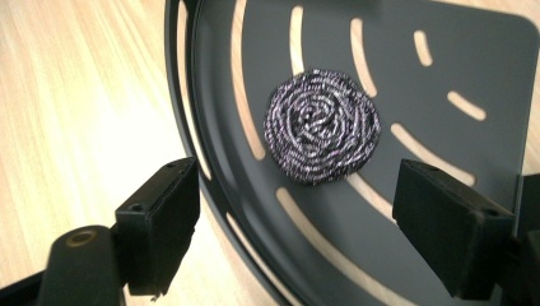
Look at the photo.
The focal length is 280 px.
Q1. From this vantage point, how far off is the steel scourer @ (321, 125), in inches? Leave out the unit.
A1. 5.1

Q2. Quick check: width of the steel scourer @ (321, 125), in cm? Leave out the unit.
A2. 5.5

